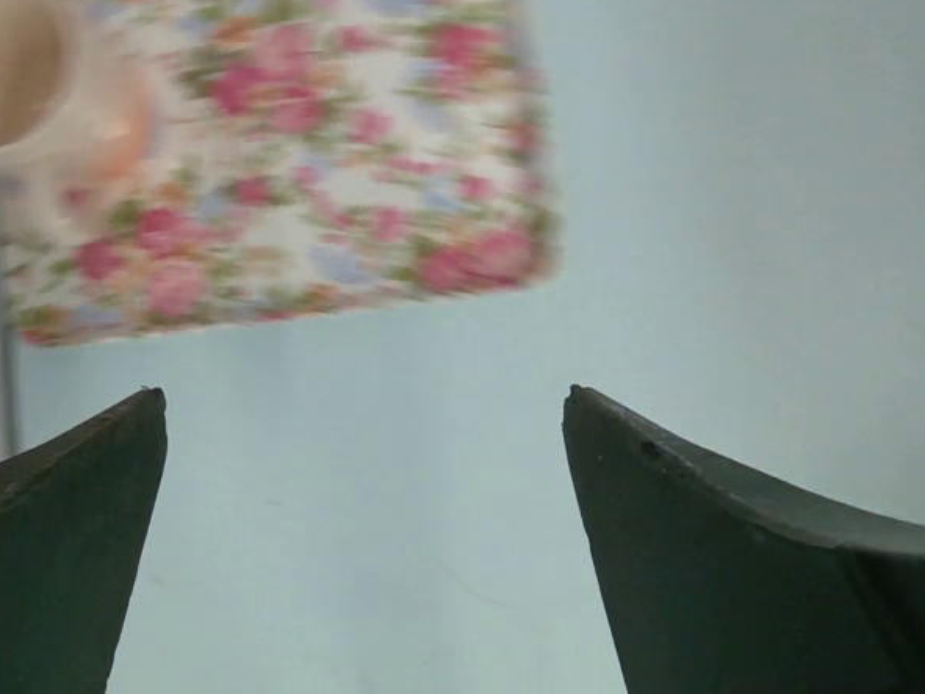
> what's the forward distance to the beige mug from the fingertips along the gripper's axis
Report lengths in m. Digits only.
0.193
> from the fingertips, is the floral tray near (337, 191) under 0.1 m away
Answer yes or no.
no
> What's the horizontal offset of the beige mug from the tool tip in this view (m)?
left 0.160
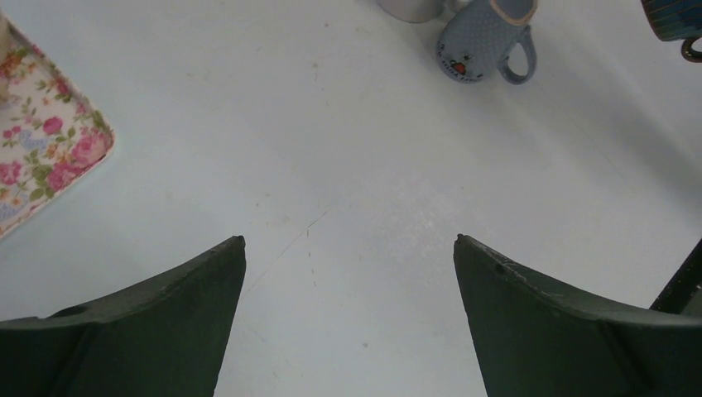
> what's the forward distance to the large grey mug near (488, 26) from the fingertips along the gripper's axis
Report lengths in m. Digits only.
0.232
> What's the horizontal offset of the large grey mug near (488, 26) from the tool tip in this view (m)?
right 0.120
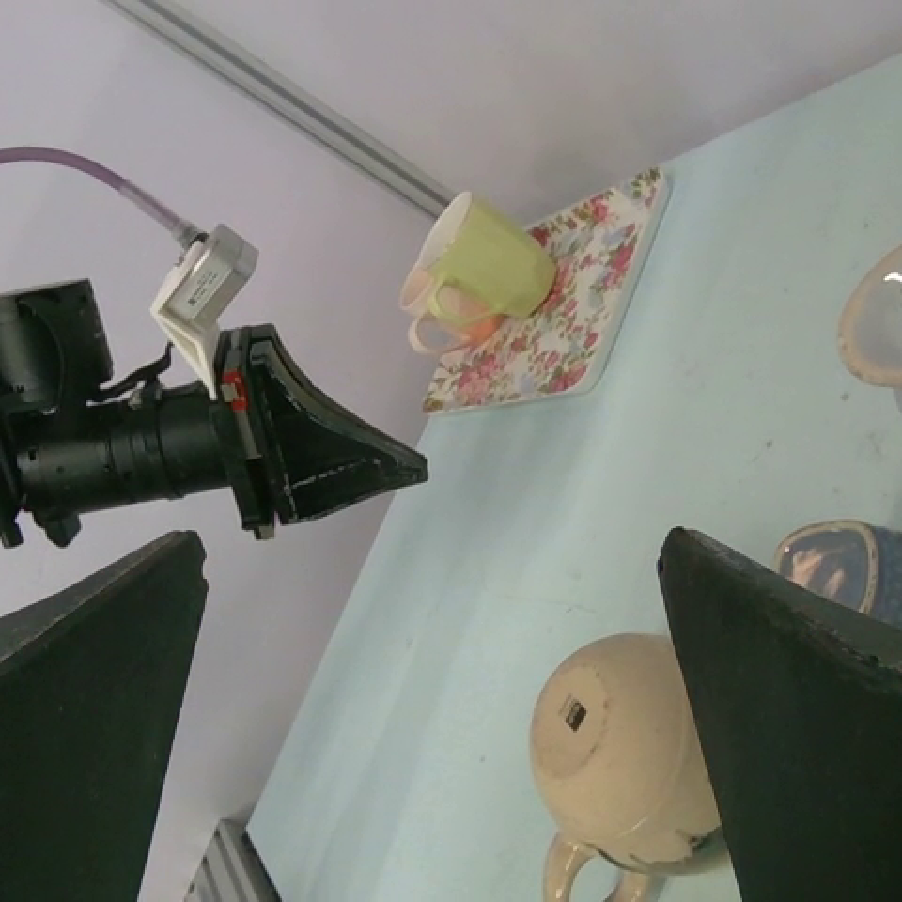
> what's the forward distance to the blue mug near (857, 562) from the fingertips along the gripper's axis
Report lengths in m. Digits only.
0.059
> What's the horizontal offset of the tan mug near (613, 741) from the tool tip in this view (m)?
right 0.072
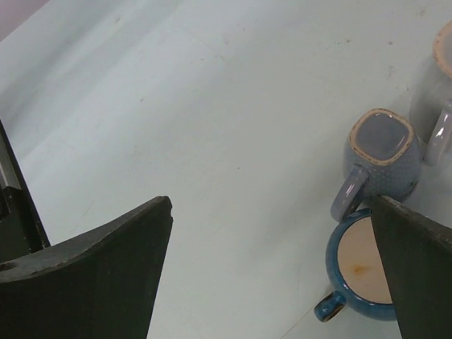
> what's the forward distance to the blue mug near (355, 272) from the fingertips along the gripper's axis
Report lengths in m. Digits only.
0.016
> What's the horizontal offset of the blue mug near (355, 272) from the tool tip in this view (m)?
right 0.061
